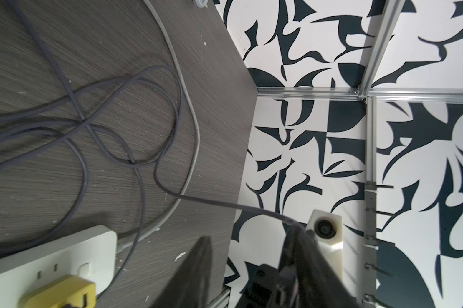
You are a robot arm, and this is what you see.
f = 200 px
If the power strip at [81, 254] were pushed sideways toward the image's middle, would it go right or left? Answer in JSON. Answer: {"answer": "right"}
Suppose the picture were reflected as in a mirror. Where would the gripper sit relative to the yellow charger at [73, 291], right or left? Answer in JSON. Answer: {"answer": "left"}
